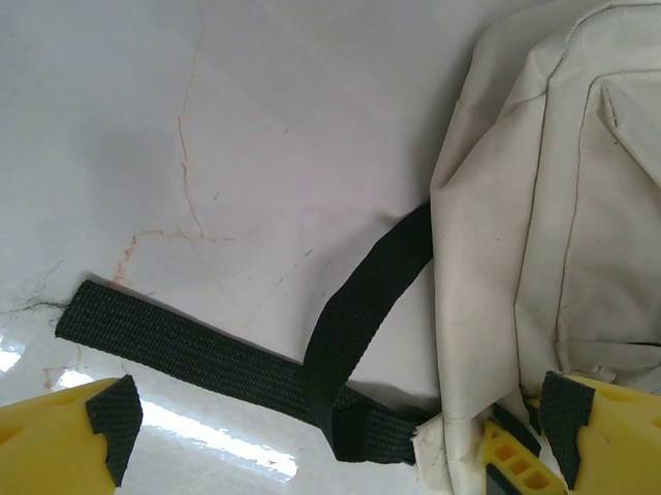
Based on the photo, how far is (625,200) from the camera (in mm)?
197

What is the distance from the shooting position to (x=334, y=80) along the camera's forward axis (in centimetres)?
17.7

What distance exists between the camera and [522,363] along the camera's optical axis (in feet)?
0.739

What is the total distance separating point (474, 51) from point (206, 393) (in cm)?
20.6

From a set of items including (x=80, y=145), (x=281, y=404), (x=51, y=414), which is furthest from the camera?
(x=281, y=404)

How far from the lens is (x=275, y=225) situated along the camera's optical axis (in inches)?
7.04

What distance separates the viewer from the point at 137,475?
175 millimetres

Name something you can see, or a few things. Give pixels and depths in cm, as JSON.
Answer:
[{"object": "black strap", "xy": [207, 350], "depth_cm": 17.6}]

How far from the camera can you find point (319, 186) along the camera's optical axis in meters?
0.184

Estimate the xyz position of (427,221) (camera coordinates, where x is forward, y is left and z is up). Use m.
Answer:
(0.205, -0.048, 0.013)

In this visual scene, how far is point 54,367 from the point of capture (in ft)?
0.501

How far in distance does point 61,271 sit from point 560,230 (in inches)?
8.75

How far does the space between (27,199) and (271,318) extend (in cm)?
10.3

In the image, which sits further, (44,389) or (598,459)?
(44,389)

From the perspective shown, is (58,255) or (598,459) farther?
(58,255)

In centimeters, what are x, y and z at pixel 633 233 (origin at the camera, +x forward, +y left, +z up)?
(20.3, -15.3, 0.7)

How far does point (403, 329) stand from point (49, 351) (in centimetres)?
16.1

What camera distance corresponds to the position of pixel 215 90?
0.158 meters
